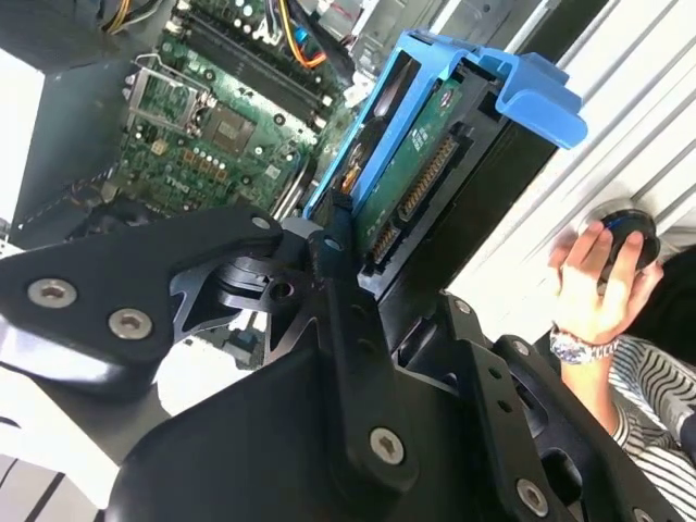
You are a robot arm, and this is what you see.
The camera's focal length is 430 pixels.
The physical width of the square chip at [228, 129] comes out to 1.7 in.
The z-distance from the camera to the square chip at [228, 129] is 16.8 in.
